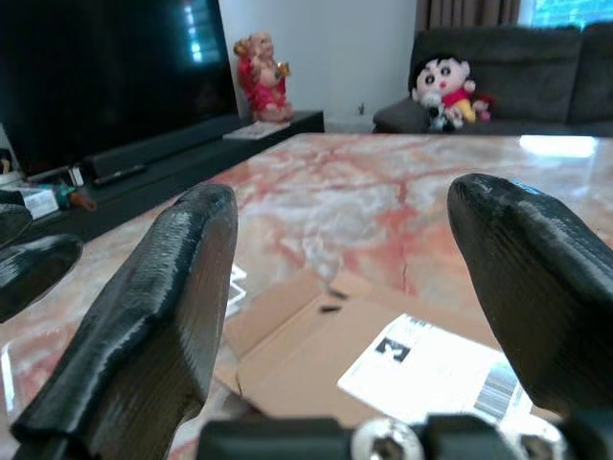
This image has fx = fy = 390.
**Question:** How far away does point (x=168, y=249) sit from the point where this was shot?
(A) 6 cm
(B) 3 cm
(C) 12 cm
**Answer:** A

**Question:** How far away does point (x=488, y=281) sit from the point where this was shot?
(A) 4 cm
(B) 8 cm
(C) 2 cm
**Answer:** B

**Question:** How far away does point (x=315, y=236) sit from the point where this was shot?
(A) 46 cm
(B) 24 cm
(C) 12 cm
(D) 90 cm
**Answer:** A

